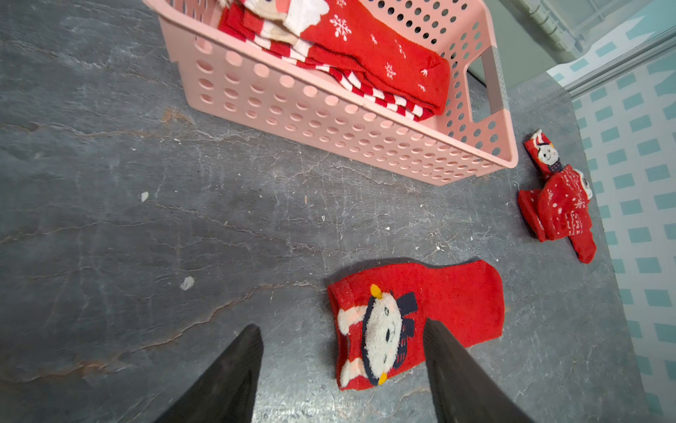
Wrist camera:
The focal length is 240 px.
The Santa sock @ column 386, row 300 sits 19.5cm from the camera.
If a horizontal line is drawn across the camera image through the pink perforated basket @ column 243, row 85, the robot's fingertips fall below it.
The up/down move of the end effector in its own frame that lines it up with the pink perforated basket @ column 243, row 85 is 8.4cm up.
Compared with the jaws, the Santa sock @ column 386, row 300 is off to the right.
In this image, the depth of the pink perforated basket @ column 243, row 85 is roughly 14.8cm.
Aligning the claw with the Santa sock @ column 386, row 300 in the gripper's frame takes 3.7cm right and 6.6cm down.
